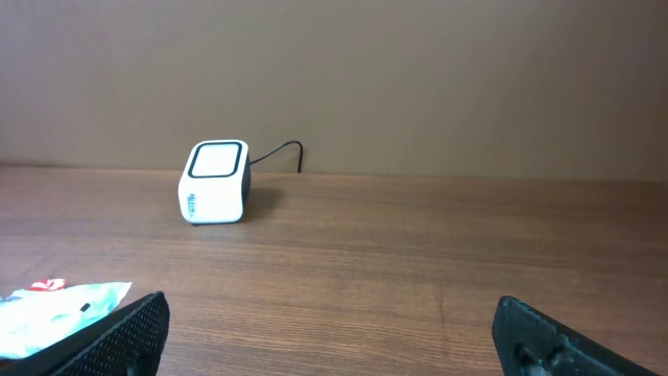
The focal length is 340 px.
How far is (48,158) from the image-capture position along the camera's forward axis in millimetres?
705

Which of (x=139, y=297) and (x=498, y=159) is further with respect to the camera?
(x=498, y=159)

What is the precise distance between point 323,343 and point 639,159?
615 mm

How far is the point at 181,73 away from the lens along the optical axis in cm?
59.0

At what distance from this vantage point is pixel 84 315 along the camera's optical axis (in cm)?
29.0

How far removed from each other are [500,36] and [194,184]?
49.9cm

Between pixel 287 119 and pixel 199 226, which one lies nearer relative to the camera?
pixel 199 226

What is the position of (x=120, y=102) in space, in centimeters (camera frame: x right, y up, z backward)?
(-39.4, 15.7, -62.9)

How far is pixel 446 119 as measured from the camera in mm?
572

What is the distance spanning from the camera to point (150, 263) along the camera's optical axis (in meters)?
0.41

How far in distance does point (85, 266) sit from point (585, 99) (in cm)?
75.0

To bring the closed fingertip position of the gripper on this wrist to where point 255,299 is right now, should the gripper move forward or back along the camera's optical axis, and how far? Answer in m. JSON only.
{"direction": "forward", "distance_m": 0.258}

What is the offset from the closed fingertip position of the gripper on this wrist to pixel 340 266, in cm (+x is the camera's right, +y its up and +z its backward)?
(1.2, -5.9, -30.2)

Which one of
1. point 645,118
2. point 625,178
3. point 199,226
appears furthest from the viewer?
point 625,178

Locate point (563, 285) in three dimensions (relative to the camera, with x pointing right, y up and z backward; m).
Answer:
(0.248, -0.105, -0.358)

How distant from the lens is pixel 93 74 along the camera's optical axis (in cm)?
61.0

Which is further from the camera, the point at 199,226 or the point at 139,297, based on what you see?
the point at 199,226

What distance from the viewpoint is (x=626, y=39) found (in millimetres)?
489

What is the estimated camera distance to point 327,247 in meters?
0.43

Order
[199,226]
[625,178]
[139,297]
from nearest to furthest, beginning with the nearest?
[139,297]
[199,226]
[625,178]

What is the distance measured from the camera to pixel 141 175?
655 mm

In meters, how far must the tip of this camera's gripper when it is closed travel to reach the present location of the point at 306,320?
0.25

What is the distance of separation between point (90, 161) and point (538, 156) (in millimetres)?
864

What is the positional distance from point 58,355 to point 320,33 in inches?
21.55

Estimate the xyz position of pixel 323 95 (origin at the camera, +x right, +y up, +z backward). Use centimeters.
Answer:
(-1.3, 15.5, -57.8)

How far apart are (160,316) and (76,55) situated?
2.308 ft

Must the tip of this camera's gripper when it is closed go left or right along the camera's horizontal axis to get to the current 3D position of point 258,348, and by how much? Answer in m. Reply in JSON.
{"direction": "left", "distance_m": 0.064}
